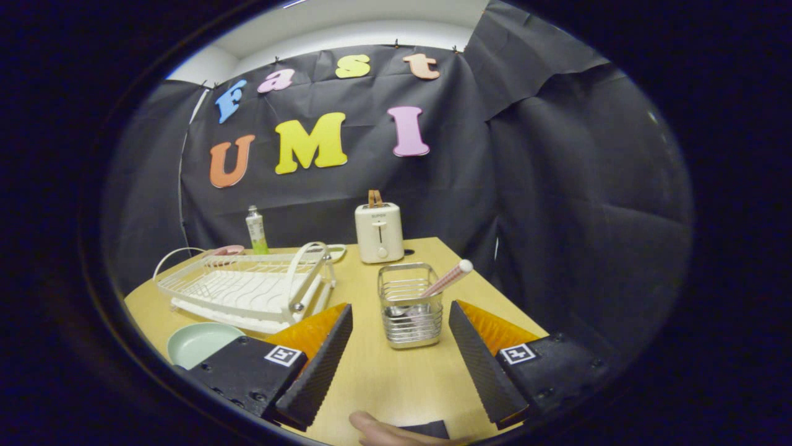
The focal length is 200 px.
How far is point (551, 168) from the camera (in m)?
0.485
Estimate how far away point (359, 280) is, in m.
0.448
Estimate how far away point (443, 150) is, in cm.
84.0
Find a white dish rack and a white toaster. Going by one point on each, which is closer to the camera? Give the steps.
White dish rack: pixel (251, 292), depth ≈ 31.9 cm
White toaster: pixel (378, 220), depth ≈ 51.4 cm
Comparison: 31.9 < 51.4
Answer: white dish rack
